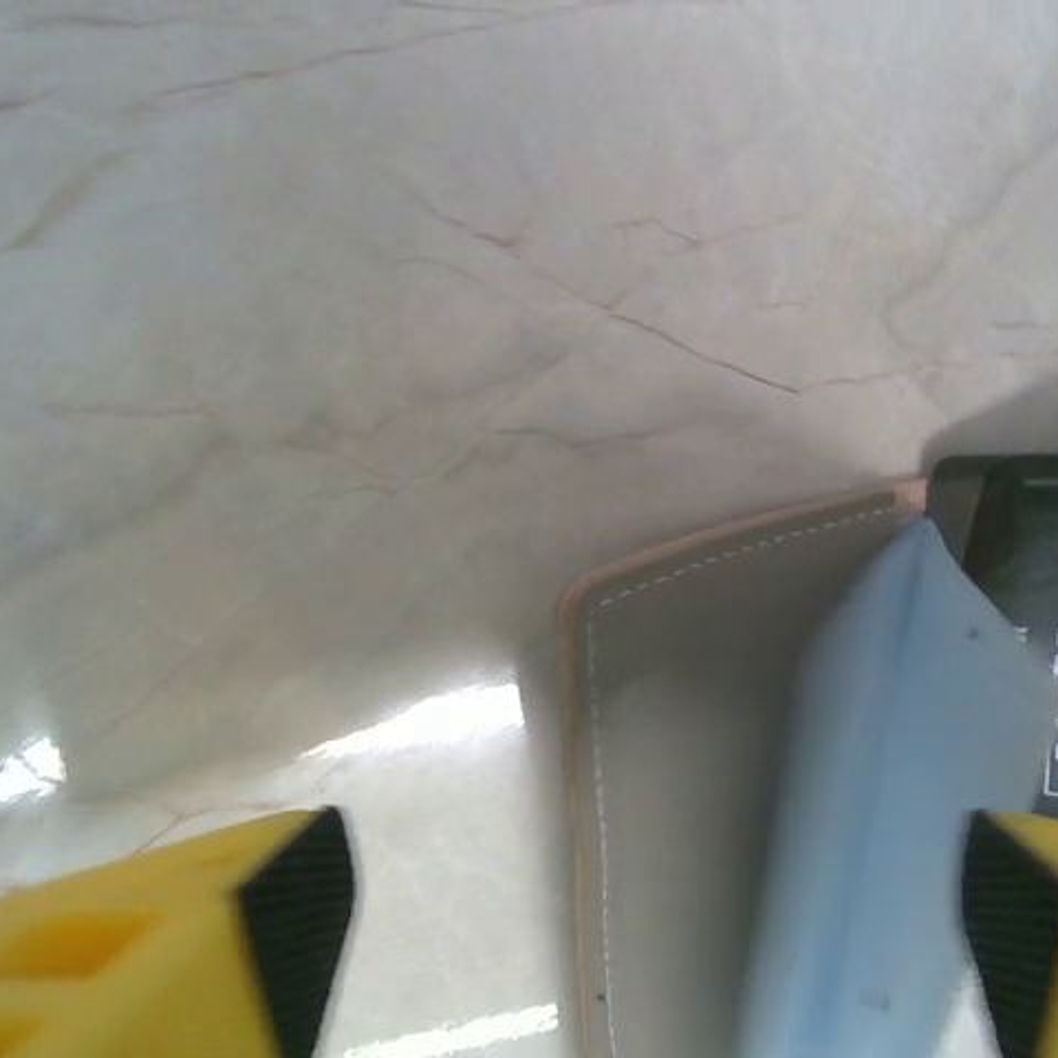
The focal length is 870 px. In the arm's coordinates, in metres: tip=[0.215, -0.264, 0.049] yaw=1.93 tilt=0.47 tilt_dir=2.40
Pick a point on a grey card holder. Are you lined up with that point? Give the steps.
Grey card holder: pixel (688, 633)
Going straight down, the gripper lands at: (556, 729)
Error right in the image ≈ 0.020 m
Error up in the image ≈ 0.012 m
Image right, in the arm's axes = (cos(yaw), sin(yaw)) = (cos(1.93), sin(1.93)) = (-0.352, 0.936)
Image up, in the arm's axes = (-sin(yaw), cos(yaw)) = (-0.936, -0.352)
Move = error right * image right + error up * image up = 0.020 * (-0.352, 0.936) + 0.012 * (-0.936, -0.352) = (-0.018, 0.014) m
Target = tip + move = (0.215, -0.264) + (-0.018, 0.014) = (0.197, -0.250) m
Length of the move = sqrt((-0.018)^2 + 0.014^2) = 0.023 m
Lined up (within 0.02 m)? 0.023 >= 0.02, so no
